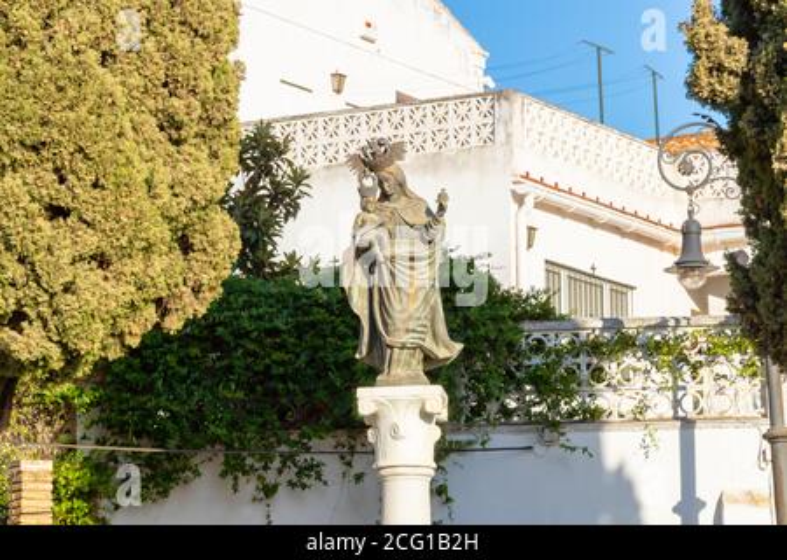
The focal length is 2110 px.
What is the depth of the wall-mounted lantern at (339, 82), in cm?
3028.1
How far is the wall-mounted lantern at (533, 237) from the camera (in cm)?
2418.8
